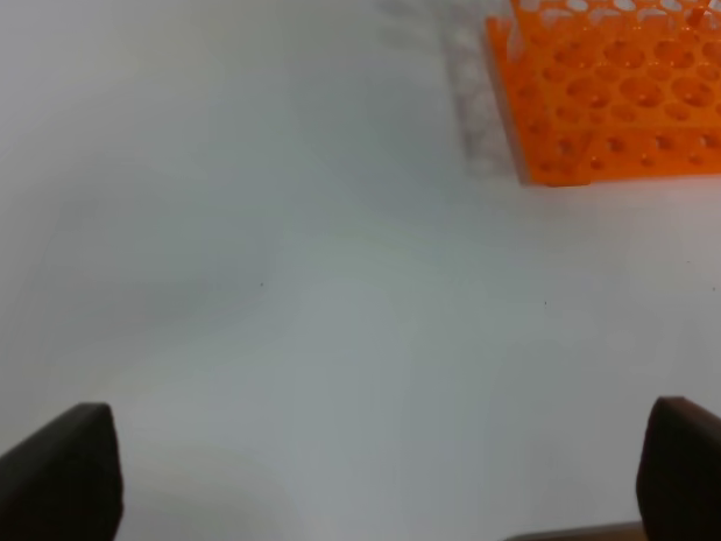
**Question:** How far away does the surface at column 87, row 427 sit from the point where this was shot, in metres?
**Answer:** 0.106 metres

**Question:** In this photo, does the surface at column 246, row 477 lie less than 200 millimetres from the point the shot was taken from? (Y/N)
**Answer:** N

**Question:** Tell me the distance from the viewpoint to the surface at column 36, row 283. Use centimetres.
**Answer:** 39.2 centimetres

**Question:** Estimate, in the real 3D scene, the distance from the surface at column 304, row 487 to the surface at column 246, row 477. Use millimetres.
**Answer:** 29 millimetres

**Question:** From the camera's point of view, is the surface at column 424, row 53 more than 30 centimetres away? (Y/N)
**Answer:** Y

